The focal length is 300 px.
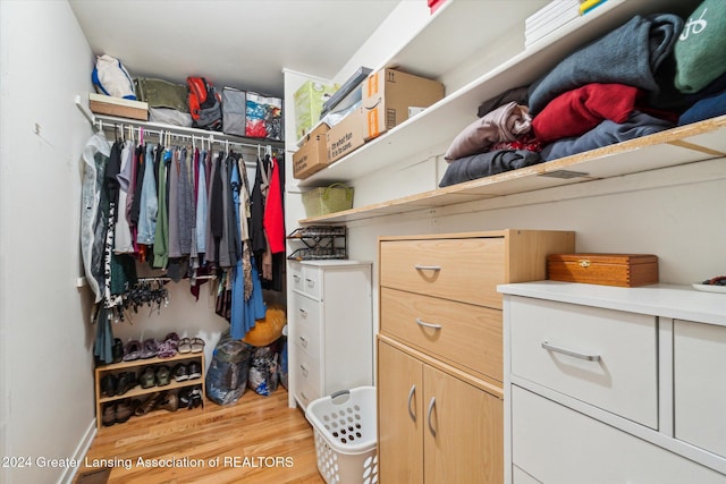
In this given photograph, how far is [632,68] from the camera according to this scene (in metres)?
0.60

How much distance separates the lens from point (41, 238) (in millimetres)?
1345

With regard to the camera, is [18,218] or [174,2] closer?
[18,218]

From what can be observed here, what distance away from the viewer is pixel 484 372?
0.84m

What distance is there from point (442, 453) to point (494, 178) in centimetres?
88

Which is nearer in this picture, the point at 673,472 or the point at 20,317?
the point at 673,472

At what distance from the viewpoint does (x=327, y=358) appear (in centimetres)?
177

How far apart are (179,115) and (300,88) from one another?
0.97 m

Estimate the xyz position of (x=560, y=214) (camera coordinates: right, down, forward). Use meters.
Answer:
(0.63, -0.09, 0.95)

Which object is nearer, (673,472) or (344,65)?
(673,472)

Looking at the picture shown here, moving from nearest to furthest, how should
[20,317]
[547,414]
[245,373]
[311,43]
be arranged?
[547,414]
[20,317]
[311,43]
[245,373]

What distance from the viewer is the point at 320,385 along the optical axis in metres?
1.76

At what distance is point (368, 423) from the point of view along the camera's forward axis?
1717mm

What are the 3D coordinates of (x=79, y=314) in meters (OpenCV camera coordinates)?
(-1.71, 0.44, 1.80)

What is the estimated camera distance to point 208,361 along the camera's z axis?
2.70 metres

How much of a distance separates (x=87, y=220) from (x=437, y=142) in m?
2.08

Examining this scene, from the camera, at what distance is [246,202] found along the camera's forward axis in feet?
7.64

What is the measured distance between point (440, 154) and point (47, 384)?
82.3 inches

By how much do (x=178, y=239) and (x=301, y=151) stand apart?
1.06 meters

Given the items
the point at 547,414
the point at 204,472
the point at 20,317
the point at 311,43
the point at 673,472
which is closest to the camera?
the point at 673,472

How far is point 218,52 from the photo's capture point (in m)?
2.07

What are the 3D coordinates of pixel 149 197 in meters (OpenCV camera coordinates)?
(-1.46, -0.30, 2.04)

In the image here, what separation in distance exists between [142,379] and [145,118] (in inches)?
75.5
